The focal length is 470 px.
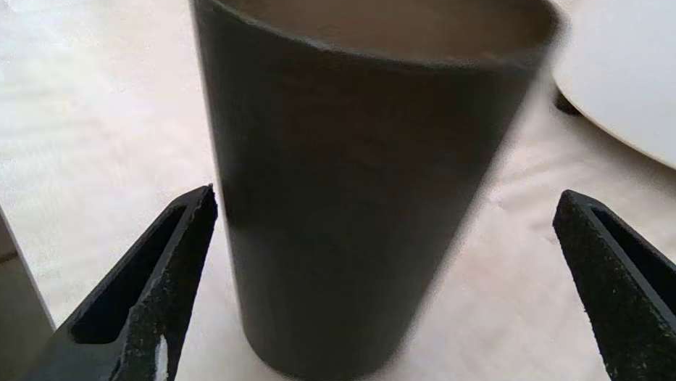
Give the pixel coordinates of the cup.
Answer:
(348,194)

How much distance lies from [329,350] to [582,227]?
7.4cm

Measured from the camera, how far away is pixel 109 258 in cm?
17.7

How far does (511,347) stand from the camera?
16.7 cm

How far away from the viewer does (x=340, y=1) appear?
132 mm

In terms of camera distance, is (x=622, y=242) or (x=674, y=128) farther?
(x=674, y=128)

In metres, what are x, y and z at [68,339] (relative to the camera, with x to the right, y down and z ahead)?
(-0.044, 0.024, 0.075)

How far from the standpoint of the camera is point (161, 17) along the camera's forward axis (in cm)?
38.9

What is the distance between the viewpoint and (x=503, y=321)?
0.176 m

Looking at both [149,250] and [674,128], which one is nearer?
[149,250]

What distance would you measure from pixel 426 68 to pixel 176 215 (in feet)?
0.226

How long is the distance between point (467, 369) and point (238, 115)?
11.8 centimetres

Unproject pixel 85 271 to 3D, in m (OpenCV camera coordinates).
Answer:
(-0.093, 0.030, 0.171)

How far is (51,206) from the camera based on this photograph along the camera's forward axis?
0.197m

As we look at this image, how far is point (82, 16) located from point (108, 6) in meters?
0.029

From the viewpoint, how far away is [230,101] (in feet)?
0.304

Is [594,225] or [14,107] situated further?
[14,107]

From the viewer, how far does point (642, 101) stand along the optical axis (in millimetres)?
259
